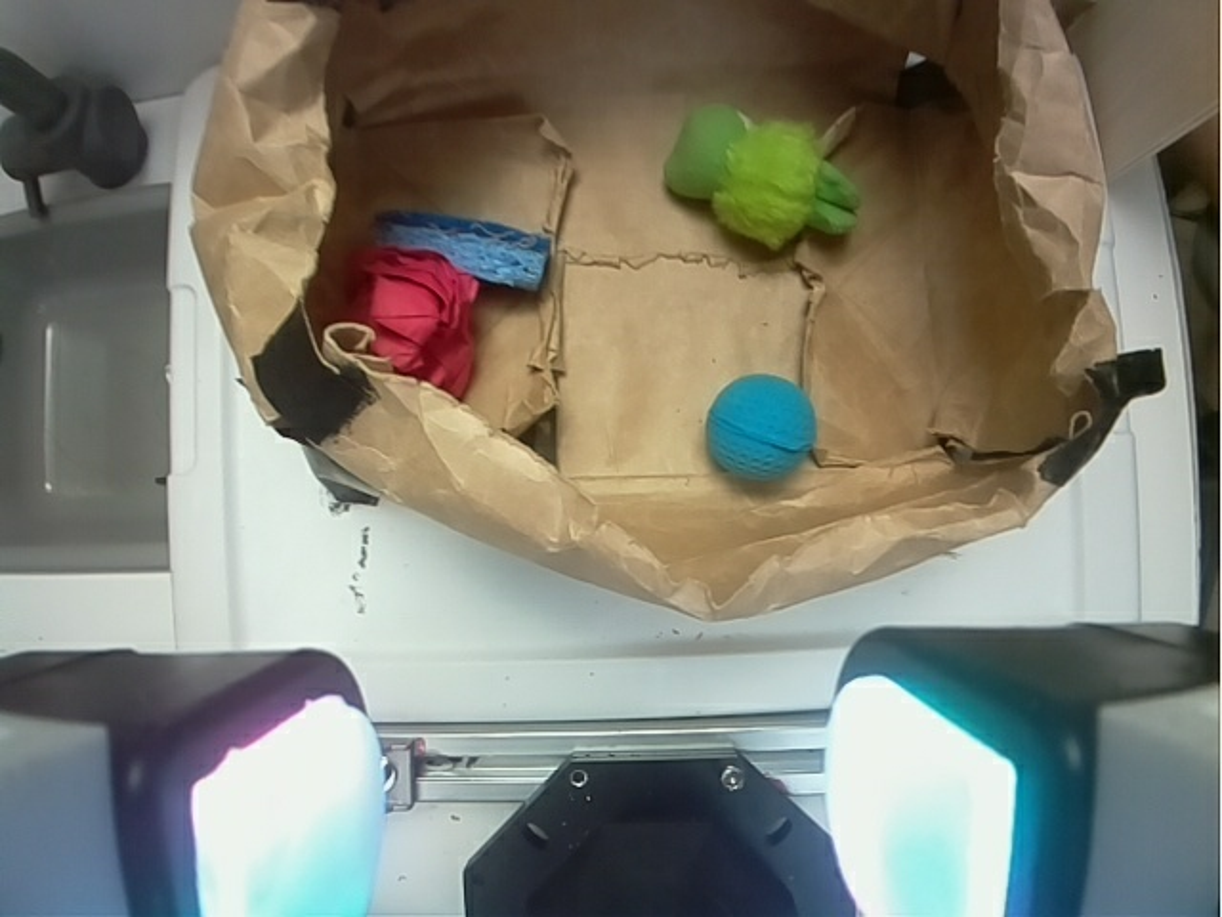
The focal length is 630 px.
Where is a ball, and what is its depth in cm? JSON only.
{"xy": [762, 423], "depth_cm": 22.3}
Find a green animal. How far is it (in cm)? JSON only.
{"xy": [766, 174], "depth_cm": 22.4}
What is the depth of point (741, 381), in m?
0.235
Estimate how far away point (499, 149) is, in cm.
26.1
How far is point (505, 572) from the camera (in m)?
0.262
